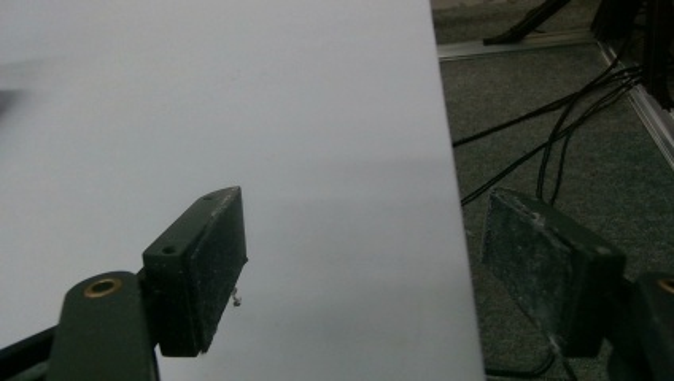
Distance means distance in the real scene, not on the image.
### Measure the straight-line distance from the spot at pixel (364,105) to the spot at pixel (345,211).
6.5 centimeters

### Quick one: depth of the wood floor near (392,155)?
no wood floor in view

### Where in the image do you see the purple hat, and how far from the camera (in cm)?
not visible

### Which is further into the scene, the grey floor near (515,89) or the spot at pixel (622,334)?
the grey floor near (515,89)

